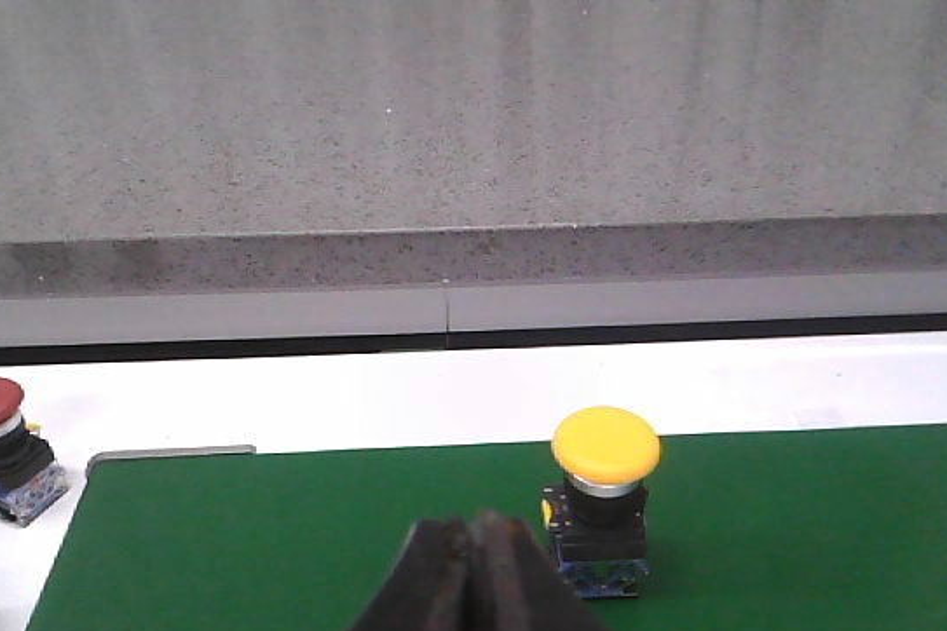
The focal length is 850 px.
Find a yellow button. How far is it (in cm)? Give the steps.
Pixel: (607, 445)
Edge pixels: (551, 446), (660, 446)
Size in the image = 660 - 551 = 109 px
Physical size: about 4.0 cm
Distance = focal length * physical size / size in the image = 850 * 4.0 / 109 = 31.2 cm
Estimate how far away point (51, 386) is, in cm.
56.1
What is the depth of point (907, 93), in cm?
67.9
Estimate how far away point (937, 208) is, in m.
0.53
